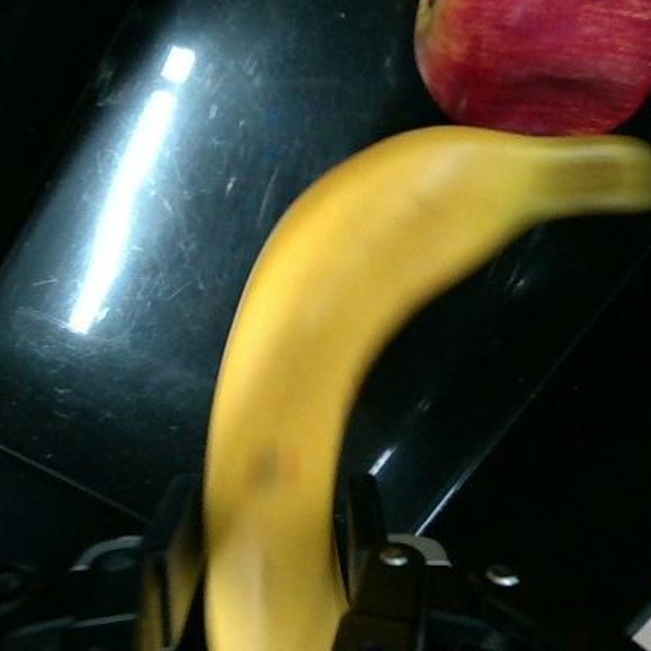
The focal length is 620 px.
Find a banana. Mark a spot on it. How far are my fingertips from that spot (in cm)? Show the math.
Where the fingertips would meet: pixel (275, 509), depth ~ 16.4 cm
Banana: pixel (426, 203), depth ~ 13.2 cm
Ahead = object depth - fingertip depth = 13.2 - 16.4 = -3.2 cm
Right of the fingertips ~ 3.5 cm
Down from the fingertips ~ -7.8 cm
Distance = sqrt(ahead**2 + right**2 + down**2) = sqrt((-3.2)**2 + 3.5**2 + (-7.8)**2) = 9.1 cm
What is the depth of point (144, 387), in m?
0.26
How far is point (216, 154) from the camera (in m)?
0.23
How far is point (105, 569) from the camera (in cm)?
11.4
